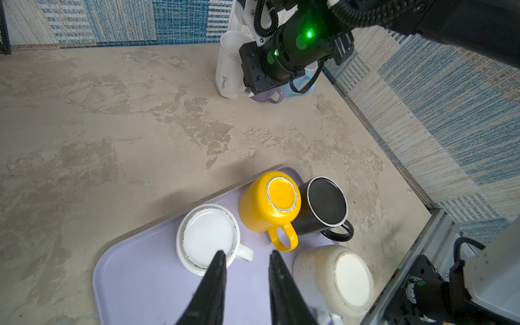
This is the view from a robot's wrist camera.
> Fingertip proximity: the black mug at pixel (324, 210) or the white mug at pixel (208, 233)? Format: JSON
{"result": "white mug"}
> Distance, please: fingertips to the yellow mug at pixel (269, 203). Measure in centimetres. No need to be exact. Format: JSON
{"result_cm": 17}
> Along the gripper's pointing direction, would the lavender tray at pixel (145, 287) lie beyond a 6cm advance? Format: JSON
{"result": true}
